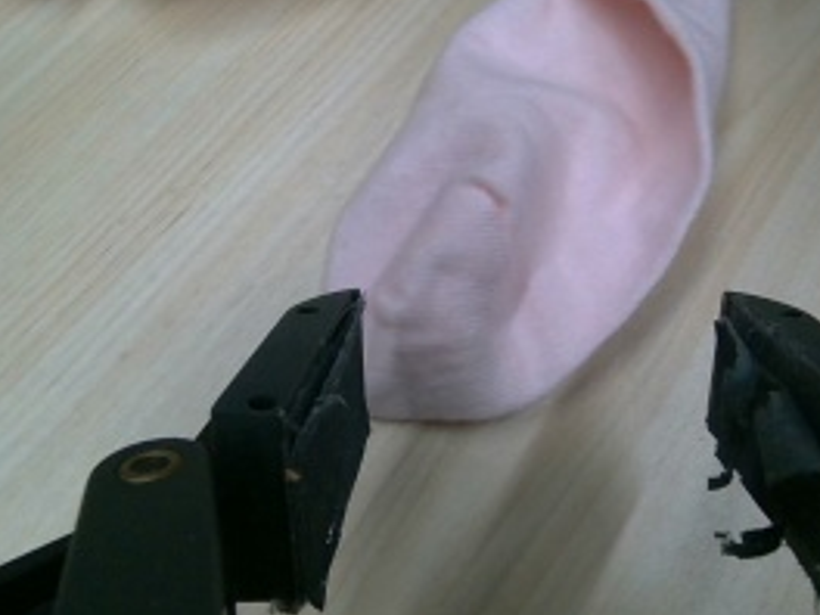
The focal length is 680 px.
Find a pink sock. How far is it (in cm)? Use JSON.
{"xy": [520, 212], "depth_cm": 12.9}
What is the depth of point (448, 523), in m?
0.12
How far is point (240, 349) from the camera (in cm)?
12.8
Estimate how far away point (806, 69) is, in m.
0.17
